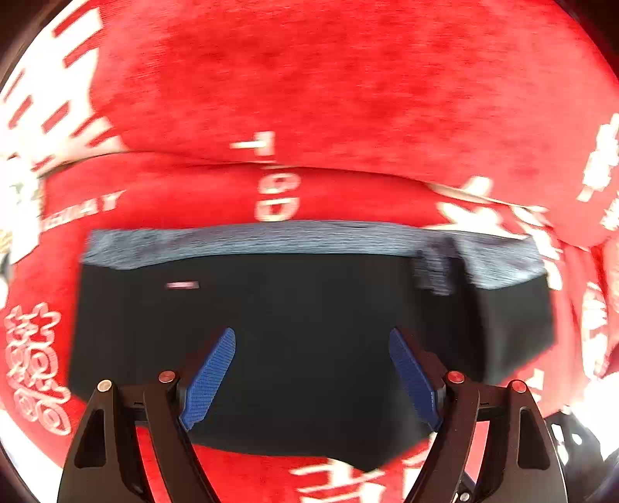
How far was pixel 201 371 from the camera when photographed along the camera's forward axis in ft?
0.270

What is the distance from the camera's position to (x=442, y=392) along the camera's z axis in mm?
68

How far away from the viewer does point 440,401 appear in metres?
0.066

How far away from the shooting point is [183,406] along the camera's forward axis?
2.54 inches

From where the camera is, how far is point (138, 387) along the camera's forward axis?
0.217 ft
